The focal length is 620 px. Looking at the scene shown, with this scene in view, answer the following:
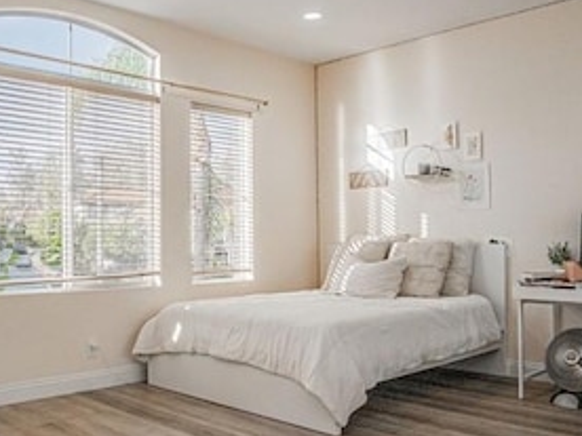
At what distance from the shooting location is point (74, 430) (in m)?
3.32

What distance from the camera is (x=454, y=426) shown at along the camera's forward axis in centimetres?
368

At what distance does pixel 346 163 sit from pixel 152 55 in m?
2.14

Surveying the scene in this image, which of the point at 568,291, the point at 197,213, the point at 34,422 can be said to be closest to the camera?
the point at 34,422

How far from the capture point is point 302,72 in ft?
20.1

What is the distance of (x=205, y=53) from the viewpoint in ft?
16.8

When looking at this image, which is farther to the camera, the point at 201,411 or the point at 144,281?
the point at 144,281

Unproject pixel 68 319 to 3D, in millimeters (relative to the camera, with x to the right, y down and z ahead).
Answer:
(-1551, 701, 4129)

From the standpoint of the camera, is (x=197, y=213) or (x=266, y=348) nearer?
(x=266, y=348)

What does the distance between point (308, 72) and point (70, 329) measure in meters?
3.45

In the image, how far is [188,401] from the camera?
403 cm

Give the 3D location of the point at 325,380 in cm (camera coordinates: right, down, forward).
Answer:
(17, 87, 339)

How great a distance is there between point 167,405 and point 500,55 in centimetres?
362

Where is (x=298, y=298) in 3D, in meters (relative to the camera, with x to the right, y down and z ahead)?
(0.03, 0.61, 4.75)

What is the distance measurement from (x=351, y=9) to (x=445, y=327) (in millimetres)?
2377

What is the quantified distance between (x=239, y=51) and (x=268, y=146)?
89 cm

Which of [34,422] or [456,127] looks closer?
[34,422]

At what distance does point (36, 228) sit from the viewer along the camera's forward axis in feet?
13.2

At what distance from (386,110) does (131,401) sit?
131 inches

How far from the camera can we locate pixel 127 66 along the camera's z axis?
4630mm

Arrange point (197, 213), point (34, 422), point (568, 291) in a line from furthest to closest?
1. point (197, 213)
2. point (568, 291)
3. point (34, 422)

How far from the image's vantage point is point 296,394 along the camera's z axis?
356 cm

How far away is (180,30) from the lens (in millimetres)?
4928
